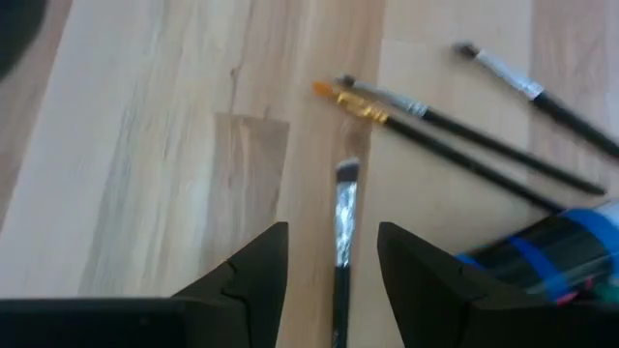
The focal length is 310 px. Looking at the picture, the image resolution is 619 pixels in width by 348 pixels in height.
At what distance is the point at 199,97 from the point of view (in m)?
0.17

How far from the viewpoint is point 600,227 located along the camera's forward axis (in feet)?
0.45

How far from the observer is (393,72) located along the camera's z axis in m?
0.18

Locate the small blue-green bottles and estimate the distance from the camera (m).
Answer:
(550,246), 0.134 m

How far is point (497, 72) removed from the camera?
0.587 ft

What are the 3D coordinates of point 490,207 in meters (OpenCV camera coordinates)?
(0.096, 0.016, 0.166)

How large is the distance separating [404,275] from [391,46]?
0.458 ft

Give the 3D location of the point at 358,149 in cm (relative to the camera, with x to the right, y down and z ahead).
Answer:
(2.5, -1.5, 16.8)

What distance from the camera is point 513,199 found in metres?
0.17

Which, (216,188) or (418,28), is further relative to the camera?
(418,28)

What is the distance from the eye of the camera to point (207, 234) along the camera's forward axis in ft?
0.51

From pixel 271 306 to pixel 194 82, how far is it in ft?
0.45

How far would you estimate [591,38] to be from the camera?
0.19m

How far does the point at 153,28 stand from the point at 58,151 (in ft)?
0.27

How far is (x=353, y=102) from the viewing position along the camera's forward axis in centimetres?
16.9
